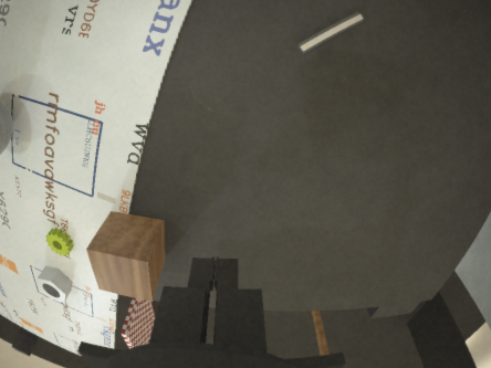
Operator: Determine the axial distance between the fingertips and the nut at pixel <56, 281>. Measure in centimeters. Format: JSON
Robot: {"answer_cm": 1.6}
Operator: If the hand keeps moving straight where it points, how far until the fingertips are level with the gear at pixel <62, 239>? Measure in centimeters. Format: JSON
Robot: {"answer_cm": 2.0}
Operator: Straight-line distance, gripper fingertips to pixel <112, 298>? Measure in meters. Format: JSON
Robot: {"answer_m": 0.140}
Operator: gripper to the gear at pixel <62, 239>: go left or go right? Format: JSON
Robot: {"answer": "left"}
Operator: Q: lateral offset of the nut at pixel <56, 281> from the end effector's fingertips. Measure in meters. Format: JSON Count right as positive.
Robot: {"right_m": -0.152}
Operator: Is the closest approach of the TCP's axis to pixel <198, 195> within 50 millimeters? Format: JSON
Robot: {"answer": true}
